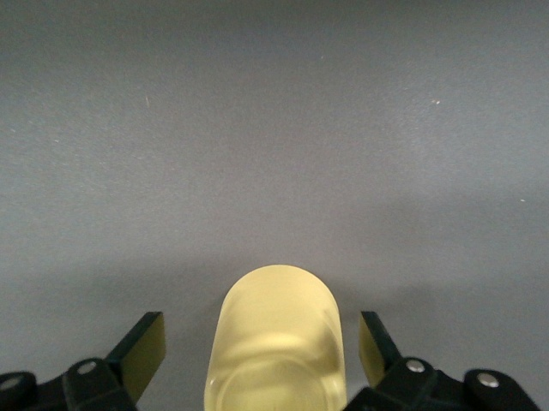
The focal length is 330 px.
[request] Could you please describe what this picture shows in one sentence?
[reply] A smooth, pale yellow object that looks like a cup lies on a plain grey surface between the two black fingers of a gripper.
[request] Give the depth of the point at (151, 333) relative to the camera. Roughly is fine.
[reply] 14 cm.
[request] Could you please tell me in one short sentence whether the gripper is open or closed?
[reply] The gripper is open.
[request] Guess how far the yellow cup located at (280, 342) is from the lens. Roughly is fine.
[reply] 13 cm.
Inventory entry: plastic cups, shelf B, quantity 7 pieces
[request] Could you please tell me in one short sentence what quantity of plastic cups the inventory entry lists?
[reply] The entry lists 7 pieces.
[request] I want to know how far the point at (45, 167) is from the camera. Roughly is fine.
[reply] 21 cm.
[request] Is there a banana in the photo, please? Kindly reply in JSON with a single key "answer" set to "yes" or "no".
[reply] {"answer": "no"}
